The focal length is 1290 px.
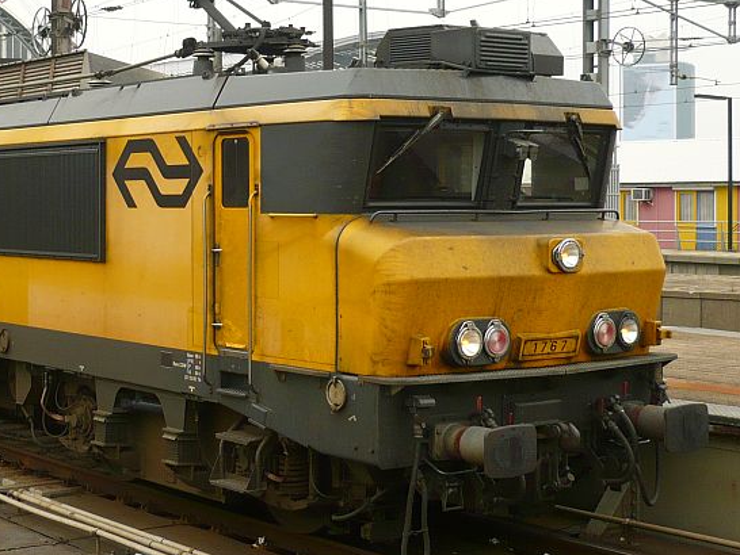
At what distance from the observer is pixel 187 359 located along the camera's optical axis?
30.1 ft

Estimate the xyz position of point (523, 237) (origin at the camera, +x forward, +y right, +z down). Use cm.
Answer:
(867, 101, -27)

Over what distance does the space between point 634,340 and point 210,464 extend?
10.5ft

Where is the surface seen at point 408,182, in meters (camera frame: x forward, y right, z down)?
(8.45, 0.25, -0.63)

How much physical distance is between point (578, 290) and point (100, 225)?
3746 millimetres

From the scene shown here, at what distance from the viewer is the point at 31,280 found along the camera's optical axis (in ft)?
36.0

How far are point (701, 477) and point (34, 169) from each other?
19.8 ft

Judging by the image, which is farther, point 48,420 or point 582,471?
point 48,420

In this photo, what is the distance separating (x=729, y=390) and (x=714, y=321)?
9.67m

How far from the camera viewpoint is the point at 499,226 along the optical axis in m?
8.80

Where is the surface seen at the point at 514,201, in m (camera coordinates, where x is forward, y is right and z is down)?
(9.07, 1.00, -0.54)

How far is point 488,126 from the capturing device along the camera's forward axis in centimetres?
880

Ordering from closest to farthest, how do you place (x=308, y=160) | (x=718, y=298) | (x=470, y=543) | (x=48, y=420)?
(x=308, y=160) < (x=470, y=543) < (x=48, y=420) < (x=718, y=298)

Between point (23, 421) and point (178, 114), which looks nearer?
point (178, 114)

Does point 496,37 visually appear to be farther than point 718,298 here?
No

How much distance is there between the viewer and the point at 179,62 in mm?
10474

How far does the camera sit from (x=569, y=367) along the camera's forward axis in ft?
28.9

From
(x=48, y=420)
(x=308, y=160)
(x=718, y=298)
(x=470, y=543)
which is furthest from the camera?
(x=718, y=298)

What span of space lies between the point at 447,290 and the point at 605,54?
15658 mm

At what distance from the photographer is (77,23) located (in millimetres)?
16676

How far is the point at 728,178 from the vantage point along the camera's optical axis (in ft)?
131

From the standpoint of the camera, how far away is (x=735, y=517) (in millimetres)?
10396

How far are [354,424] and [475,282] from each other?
1.17 metres
